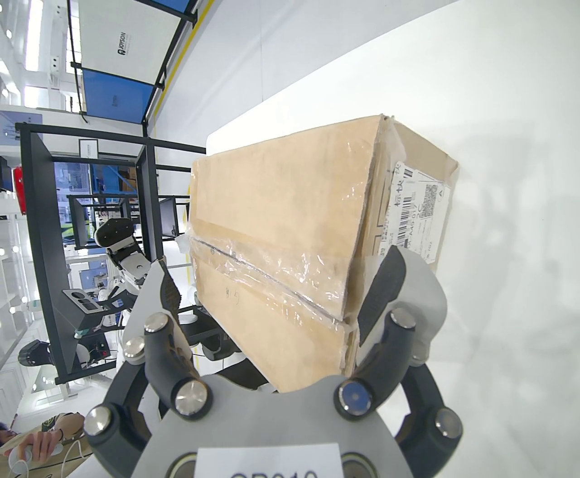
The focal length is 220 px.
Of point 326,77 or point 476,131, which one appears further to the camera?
point 326,77

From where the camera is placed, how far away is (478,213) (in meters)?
0.201

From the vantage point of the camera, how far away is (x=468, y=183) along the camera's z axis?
0.669ft

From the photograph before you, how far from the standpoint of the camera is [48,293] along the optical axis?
2.058 ft

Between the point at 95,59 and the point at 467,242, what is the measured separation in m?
3.618

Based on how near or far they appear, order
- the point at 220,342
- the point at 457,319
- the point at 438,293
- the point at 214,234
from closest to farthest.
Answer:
1. the point at 438,293
2. the point at 457,319
3. the point at 214,234
4. the point at 220,342

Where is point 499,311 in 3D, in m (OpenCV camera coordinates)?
(0.204, 0.061, 0.195)

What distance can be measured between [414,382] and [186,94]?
2964mm

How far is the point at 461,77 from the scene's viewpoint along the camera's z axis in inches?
7.55

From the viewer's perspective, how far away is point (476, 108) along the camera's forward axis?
18.9 cm

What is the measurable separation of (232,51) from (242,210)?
2020 millimetres

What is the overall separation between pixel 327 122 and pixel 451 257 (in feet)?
0.823

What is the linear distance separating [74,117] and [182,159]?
2.132 m

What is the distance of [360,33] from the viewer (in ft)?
2.731

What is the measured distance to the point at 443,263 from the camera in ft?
0.755

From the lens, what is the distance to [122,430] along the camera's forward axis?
0.209 feet

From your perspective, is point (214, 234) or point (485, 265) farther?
point (214, 234)

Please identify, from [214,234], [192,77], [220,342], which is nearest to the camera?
[214,234]

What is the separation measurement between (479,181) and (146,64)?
3468 millimetres

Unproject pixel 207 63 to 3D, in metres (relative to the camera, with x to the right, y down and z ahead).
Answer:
(-0.697, -1.687, 1.899)

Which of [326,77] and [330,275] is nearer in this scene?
[330,275]

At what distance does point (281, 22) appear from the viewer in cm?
117.2

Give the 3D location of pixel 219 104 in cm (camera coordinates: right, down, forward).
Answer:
(-52.6, -117.4, 176.3)
